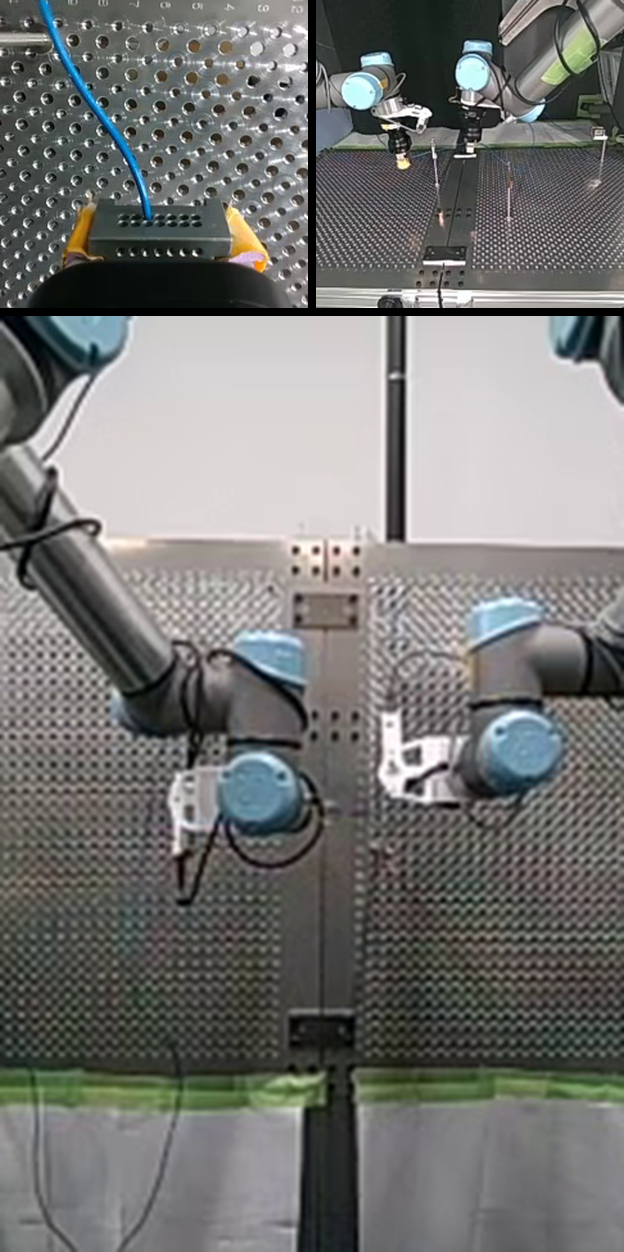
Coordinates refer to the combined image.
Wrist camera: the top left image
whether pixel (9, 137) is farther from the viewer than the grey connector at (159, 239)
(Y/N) Y.
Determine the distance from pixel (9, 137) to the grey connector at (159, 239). About 8.2 in.
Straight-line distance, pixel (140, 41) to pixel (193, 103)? About 2.1 in.
